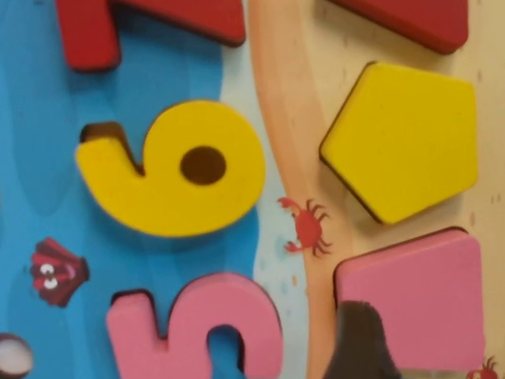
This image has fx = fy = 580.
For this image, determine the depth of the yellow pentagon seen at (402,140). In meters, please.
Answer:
0.128 meters.
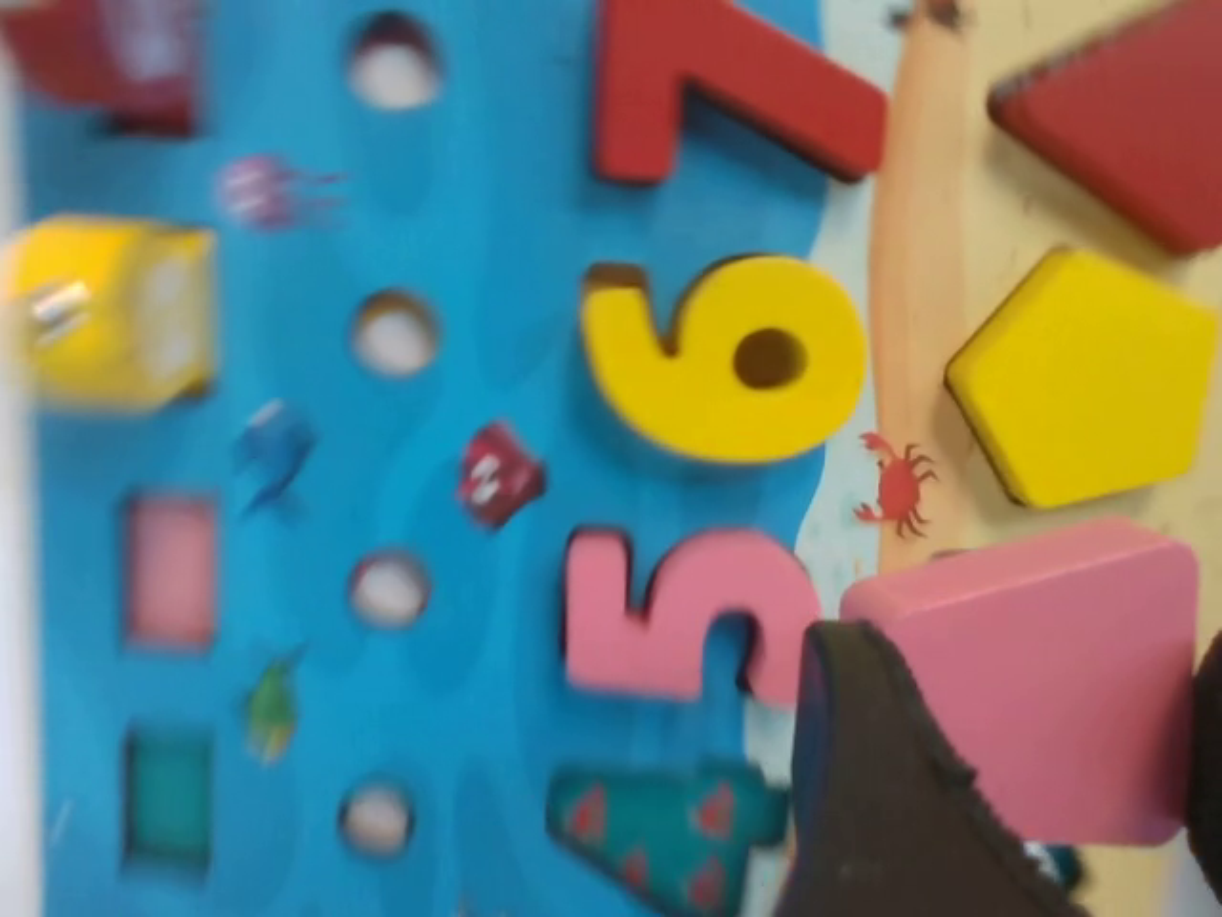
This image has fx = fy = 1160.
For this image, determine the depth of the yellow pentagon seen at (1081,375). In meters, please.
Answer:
0.160 meters.
